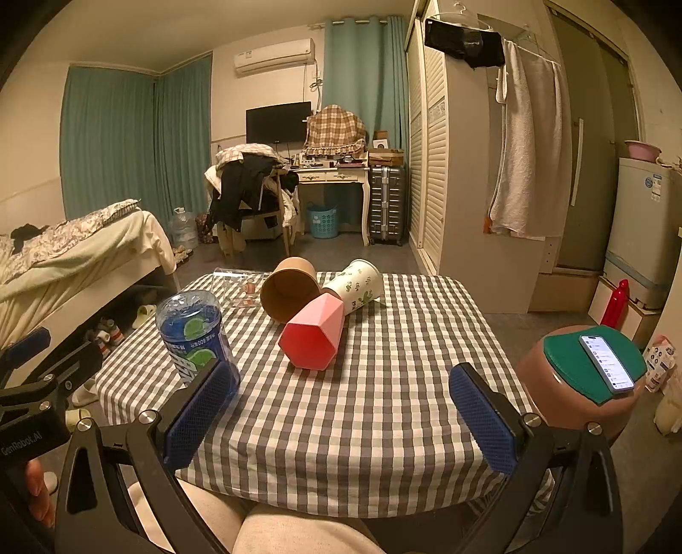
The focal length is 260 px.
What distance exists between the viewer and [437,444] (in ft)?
0.64

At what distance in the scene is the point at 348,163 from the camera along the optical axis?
6.890ft

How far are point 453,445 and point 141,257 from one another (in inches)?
64.24

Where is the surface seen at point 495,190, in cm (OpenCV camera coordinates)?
(71.2, -43.7, 100.0)

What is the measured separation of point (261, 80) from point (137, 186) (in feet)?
6.60

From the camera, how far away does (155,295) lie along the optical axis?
1.49 metres

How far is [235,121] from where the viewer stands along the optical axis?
239.5 centimetres

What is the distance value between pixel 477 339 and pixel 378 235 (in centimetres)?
208.7

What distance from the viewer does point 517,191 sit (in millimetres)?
935

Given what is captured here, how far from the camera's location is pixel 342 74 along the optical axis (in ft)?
6.70

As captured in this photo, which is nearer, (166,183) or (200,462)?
(200,462)

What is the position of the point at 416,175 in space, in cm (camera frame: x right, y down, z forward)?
(62.9, -91.6, 199.2)

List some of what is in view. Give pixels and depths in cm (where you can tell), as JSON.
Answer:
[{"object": "blue plastic cup", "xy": [194, 335], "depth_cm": 21.2}, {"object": "clear glass", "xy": [234, 287]}, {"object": "checked table", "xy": [383, 404], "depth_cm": 24.3}, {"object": "brown paper cup", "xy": [290, 292], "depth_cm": 40.5}, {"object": "brown stool", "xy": [553, 392], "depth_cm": 29.2}, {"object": "pink faceted cup", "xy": [313, 335], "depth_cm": 27.3}]

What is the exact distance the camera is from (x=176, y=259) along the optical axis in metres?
2.05

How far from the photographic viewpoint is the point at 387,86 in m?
2.04

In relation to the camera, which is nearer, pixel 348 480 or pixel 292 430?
pixel 348 480

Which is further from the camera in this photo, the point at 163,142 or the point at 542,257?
the point at 163,142

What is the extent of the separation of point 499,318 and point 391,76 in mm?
2413
